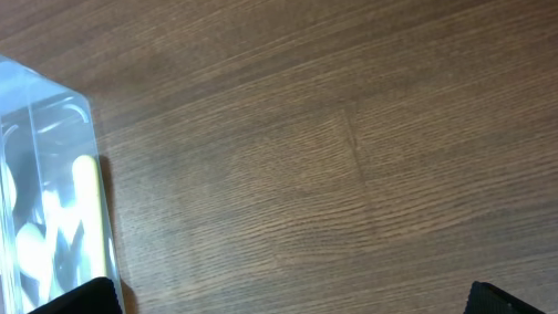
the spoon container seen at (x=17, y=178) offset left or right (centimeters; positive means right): -24.2
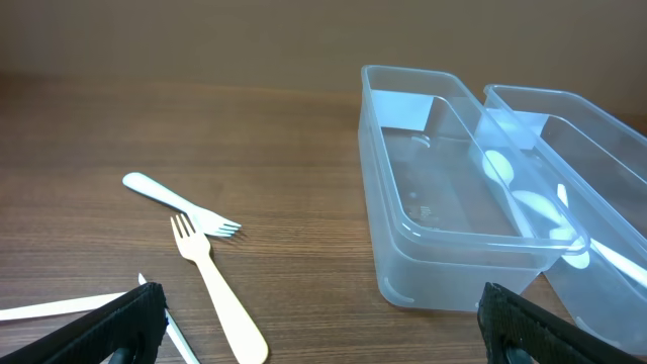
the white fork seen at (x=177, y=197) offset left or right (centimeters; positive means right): -15.4
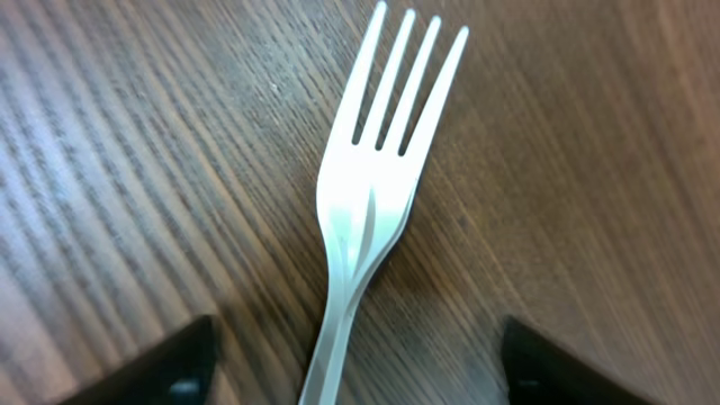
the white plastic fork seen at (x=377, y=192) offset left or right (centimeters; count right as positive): 0.6
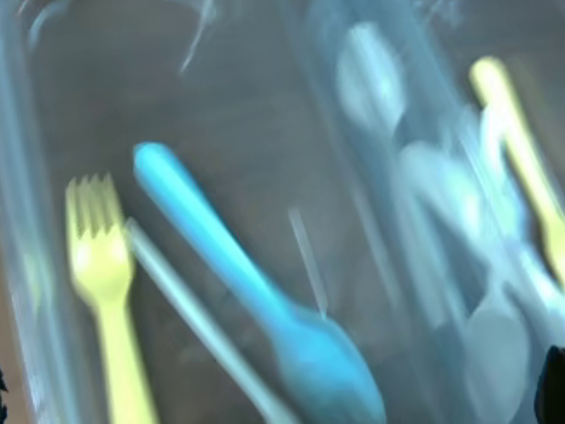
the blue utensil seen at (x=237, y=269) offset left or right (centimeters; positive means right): -1.6
